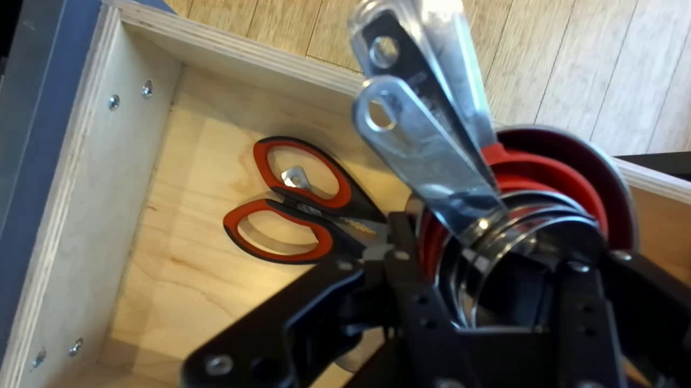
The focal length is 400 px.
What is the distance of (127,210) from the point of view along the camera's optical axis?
0.295 meters

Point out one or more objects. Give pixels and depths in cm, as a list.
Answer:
- measuring spoons (464, 199): 13.5 cm
- boxy light-brown drawer (178, 226): 31.4 cm

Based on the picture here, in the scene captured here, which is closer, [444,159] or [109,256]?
[444,159]

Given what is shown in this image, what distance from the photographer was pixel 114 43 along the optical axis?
0.226 meters

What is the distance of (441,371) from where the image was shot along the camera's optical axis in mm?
72

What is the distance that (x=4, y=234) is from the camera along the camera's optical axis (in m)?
0.204

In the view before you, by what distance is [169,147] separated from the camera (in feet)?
1.023

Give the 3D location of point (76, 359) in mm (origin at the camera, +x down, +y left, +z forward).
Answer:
(119, 197, 288)

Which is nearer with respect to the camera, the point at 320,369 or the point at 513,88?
the point at 320,369

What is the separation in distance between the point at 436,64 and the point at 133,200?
0.260 m

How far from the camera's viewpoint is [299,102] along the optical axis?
29.7cm

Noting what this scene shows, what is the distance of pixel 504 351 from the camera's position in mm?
88

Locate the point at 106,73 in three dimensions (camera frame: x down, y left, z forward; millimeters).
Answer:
(-71, 139, 229)

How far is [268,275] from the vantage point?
12.50 inches

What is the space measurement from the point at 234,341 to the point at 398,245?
6.6 centimetres

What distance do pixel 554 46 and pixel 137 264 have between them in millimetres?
955

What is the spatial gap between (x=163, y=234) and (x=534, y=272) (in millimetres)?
281

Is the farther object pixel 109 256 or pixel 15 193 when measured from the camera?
pixel 109 256
